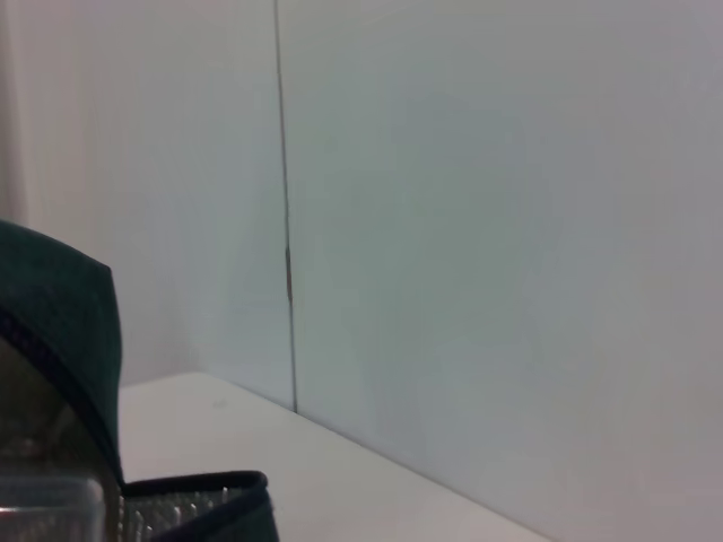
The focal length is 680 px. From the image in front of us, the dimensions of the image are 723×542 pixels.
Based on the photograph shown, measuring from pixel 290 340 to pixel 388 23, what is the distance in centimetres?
27.7

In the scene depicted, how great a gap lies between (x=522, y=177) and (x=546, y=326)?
3.22 inches

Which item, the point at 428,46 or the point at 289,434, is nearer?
the point at 428,46

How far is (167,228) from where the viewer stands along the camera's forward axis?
0.715 m

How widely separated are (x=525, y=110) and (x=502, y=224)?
0.207ft

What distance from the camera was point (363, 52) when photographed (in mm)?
439

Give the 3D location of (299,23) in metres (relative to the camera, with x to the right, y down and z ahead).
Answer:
(-0.049, -0.177, 0.488)

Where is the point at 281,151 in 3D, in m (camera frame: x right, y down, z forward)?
(-0.069, -0.095, 0.539)

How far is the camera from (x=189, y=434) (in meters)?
0.585

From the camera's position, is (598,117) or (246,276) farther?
(246,276)

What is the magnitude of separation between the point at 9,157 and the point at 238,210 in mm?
595

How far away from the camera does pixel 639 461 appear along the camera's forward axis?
1.144 ft

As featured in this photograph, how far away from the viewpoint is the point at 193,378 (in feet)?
2.319

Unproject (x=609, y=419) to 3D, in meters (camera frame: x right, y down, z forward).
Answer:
(0.124, 0.076, 0.356)

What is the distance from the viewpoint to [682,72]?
11.42 inches

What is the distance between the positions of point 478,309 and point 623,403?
9.7cm

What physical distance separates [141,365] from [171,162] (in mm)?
274

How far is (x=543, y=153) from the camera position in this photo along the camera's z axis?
0.348 metres

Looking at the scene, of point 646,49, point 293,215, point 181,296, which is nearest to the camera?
point 646,49

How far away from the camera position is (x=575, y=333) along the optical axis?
0.359 m

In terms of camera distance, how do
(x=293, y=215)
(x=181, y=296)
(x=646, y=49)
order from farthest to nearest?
(x=181, y=296), (x=293, y=215), (x=646, y=49)

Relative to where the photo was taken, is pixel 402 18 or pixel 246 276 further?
pixel 246 276

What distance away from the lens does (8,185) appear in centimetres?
103.4
